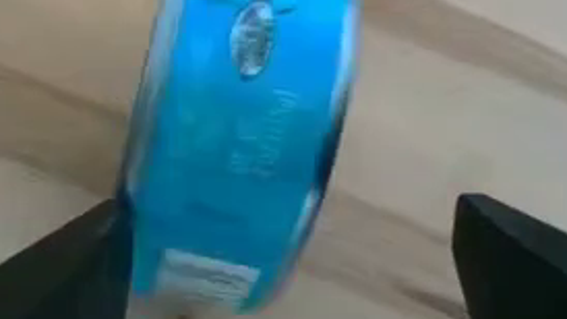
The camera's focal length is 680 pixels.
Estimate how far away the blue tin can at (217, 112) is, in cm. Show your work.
Real size ≈ 3.2 cm
Edges: (137, 93), (338, 141)
Size in pixels = √((338 − 137)² + (141 − 93)²) = 207 px
Distance = focal length × real size / size in pixels = 680 × 3.2 / 207 = 10.5 cm
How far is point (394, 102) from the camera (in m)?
0.20
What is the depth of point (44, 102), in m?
0.19
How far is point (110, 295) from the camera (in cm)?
9.2
